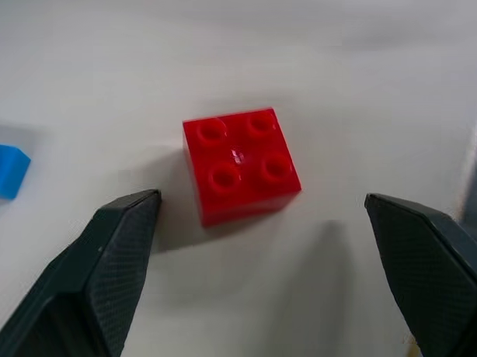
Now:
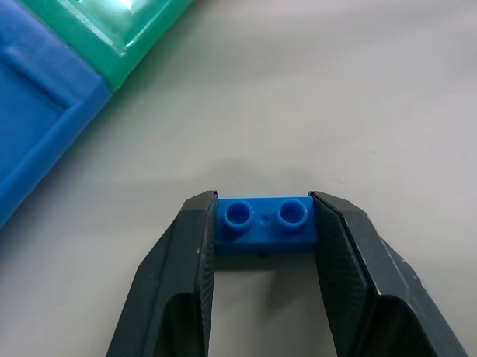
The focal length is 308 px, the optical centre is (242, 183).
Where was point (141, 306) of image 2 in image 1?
on the gripper
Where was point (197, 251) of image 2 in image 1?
on the gripper
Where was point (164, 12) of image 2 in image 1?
out of view
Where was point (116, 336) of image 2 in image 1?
on the gripper
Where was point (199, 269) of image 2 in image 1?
on the gripper
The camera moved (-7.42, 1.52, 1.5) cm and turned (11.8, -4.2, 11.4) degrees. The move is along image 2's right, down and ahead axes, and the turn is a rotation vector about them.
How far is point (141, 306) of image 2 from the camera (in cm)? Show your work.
In image 1: it moves with the camera, so can't triangulate
Estimated depth: about 6.0 cm
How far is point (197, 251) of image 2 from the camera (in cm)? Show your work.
In image 1: it moves with the camera, so can't triangulate
Estimated depth: about 7.0 cm
